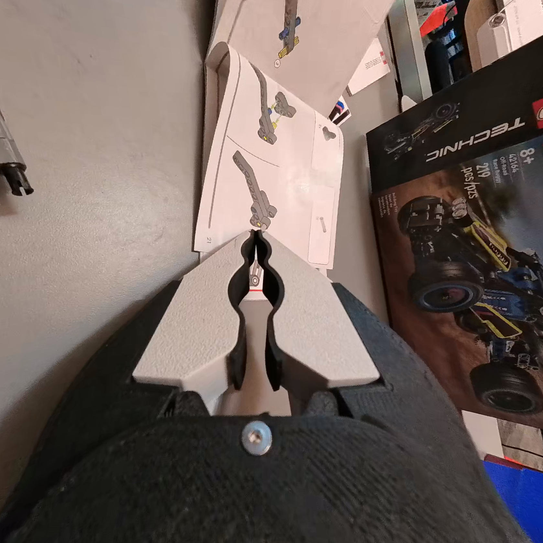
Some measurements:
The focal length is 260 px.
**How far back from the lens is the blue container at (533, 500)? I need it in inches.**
Approx. 10.5 inches

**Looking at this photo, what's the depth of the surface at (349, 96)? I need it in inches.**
Approx. 10.2 inches

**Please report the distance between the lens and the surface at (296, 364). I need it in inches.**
Approx. 2.7 inches

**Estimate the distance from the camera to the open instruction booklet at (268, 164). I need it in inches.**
Approx. 6.2 inches

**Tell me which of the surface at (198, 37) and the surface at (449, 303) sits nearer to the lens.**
The surface at (198, 37)

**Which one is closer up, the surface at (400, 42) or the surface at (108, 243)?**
The surface at (108, 243)

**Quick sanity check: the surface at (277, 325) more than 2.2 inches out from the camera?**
Yep

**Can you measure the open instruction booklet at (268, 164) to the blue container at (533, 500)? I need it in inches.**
Approx. 14.9 inches

